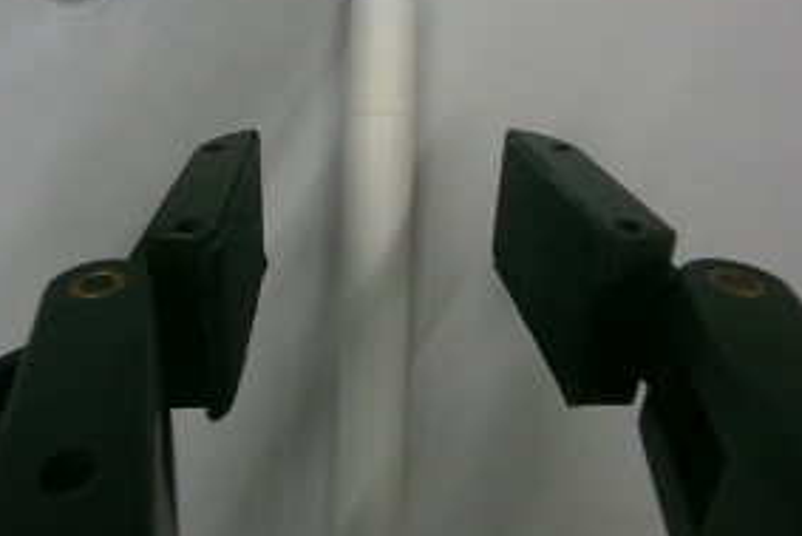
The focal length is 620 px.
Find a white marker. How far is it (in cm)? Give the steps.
Location: (381, 219)
Edge pixels: (340, 257), (408, 259)
Apparent size = sqrt((408 - 340)^2 + (259 - 257)^2) = 68 px
True size ≈ 1.2 cm
Depth = focal length * true size / apparent size = 620 * 1.2 / 68 = 10.9 cm
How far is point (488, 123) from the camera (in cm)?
12.2
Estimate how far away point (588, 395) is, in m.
0.081
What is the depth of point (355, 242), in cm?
11.1
